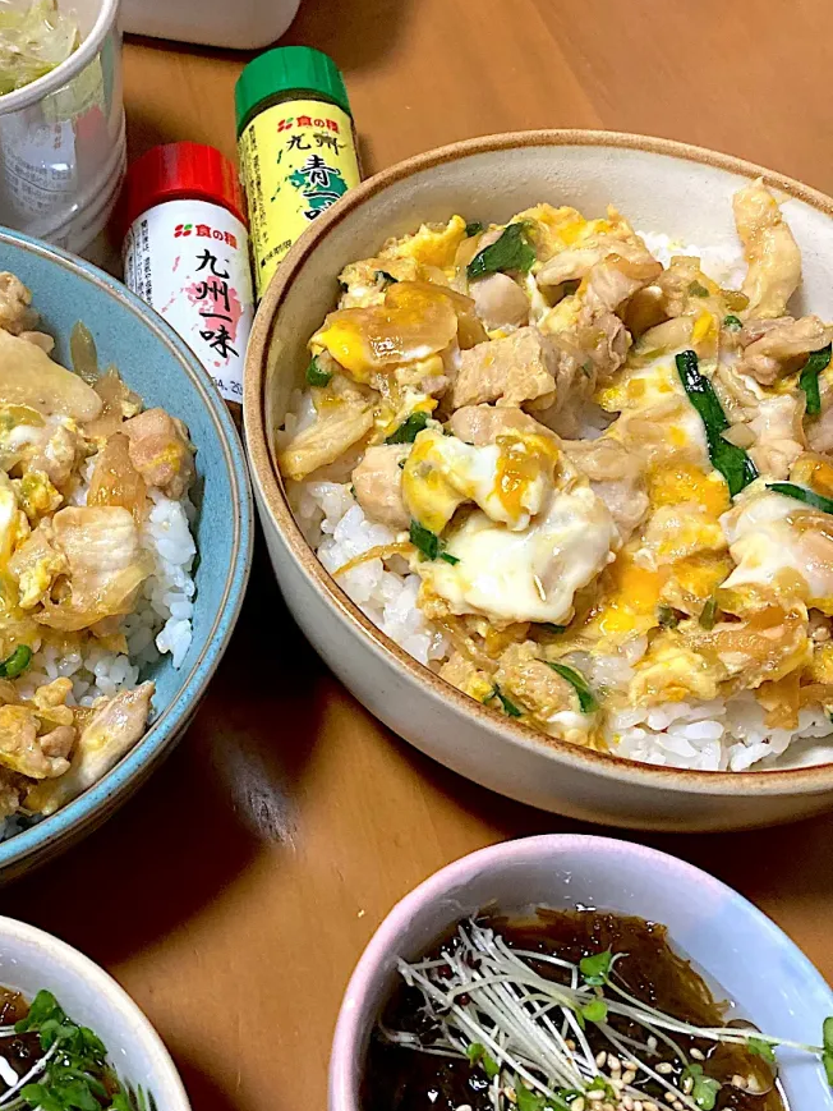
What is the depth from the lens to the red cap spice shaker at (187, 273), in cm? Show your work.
Edges: (224, 157), (223, 398)
Actual span parallel to the image plane ~ 8.0 cm
Apparent span = sqrt((224 - 223)**2 + (398 - 157)**2) = 241 px
Focal length ~ 1360 px
Depth = focal length * actual span / apparent span = 1360 * 8.0 / 241 = 45.1 cm
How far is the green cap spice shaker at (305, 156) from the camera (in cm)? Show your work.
Edges: (246, 66), (274, 274)
Actual span parallel to the image plane ~ 7.2 cm
Apparent span = sqrt((274 - 246)**2 + (274 - 66)**2) = 210 px
Depth = focal length * actual span / apparent span = 1360 * 7.2 / 210 = 46.6 cm
